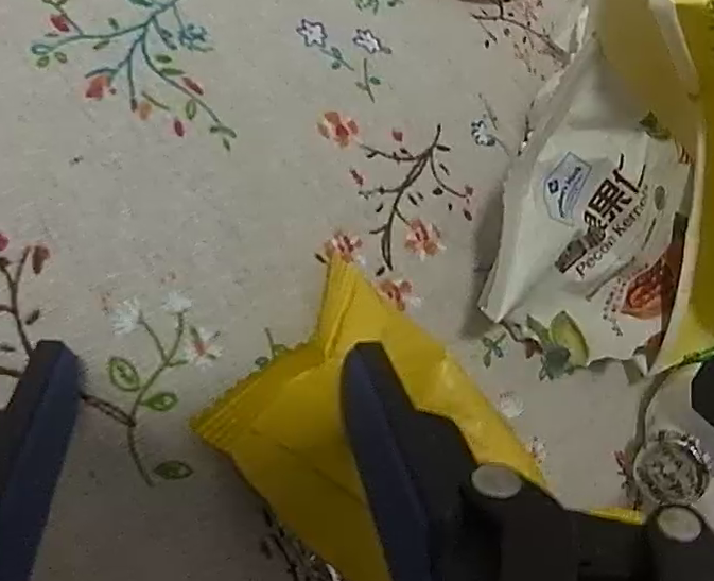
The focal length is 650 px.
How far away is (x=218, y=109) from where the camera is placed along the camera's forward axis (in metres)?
0.15

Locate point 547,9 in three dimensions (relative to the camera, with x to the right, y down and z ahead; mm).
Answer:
(85, -112, 247)

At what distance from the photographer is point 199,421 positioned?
5.00 inches

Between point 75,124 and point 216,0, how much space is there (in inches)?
2.15

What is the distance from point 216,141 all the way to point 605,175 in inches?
4.06

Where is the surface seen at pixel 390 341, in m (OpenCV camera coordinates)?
(0.008, 0.011, 0.147)

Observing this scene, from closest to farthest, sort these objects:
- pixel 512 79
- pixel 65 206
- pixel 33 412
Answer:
1. pixel 33 412
2. pixel 65 206
3. pixel 512 79

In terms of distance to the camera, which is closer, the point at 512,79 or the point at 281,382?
the point at 281,382

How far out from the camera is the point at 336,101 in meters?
0.17

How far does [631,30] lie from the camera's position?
0.14m

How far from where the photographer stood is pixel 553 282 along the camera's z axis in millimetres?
178

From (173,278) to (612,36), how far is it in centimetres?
12.1

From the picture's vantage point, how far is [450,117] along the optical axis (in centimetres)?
19.0

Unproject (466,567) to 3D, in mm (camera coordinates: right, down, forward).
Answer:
(15, 35, 78)

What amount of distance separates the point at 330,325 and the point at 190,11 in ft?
0.28

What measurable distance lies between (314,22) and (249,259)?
0.242 ft

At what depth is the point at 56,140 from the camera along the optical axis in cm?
12.5

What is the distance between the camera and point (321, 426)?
12.4cm

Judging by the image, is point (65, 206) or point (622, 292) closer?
point (65, 206)

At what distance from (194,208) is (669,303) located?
14.3cm

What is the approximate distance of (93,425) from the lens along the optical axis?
0.384 ft

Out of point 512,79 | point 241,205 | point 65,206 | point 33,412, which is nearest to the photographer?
point 33,412

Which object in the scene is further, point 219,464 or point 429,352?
point 429,352
